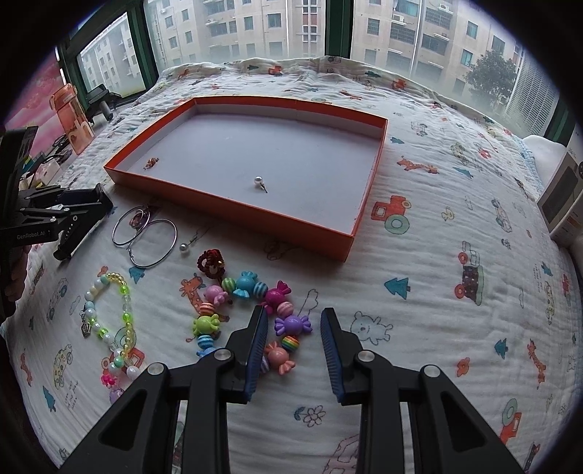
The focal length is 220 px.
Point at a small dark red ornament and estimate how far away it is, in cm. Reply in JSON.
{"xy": [211, 263], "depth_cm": 13.6}
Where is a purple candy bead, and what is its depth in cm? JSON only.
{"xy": [293, 324], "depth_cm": 11.9}
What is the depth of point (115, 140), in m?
0.299
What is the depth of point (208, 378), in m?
0.060
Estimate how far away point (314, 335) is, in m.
0.123
